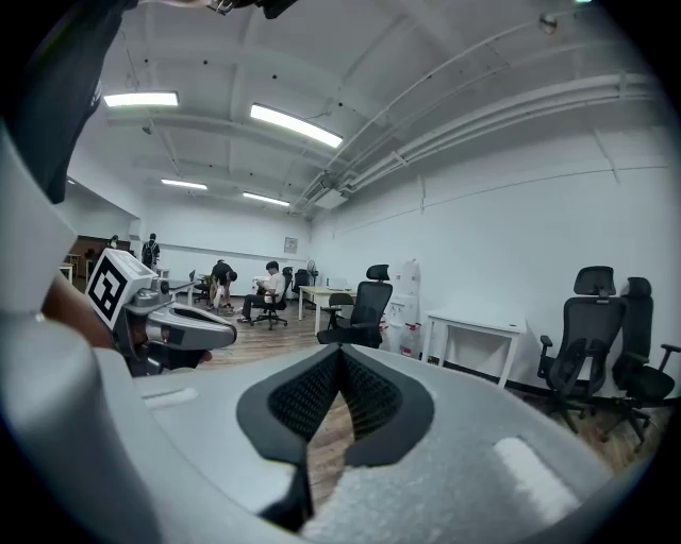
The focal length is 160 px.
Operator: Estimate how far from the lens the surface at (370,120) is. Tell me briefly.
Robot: The surface at (370,120) sits about 1.50 metres away.
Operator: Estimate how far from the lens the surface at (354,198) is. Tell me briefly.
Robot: The surface at (354,198) sits about 3.49 metres away.
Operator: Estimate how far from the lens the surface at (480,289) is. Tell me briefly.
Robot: The surface at (480,289) sits about 1.38 metres away.
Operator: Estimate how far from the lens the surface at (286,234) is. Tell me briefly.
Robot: The surface at (286,234) sits about 5.10 metres away.
